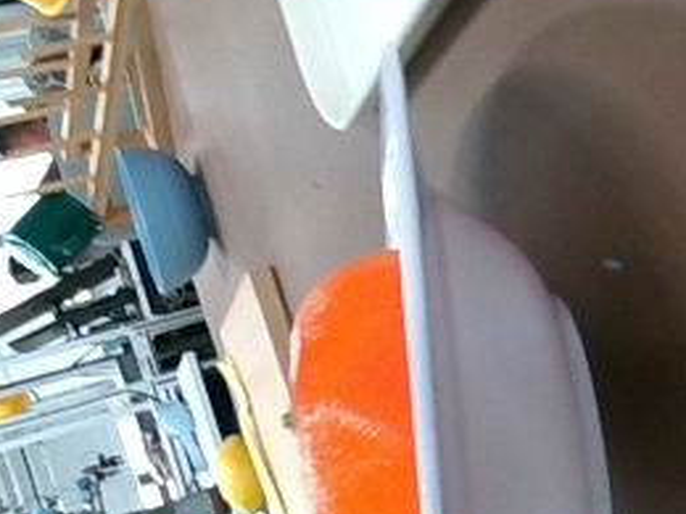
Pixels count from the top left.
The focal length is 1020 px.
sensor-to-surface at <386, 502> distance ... 0.195 metres
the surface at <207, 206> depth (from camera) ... 0.941 metres
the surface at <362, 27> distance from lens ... 0.345 metres
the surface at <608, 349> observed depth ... 0.237 metres
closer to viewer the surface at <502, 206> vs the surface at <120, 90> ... The surface at <502, 206>
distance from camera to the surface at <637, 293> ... 0.218 metres
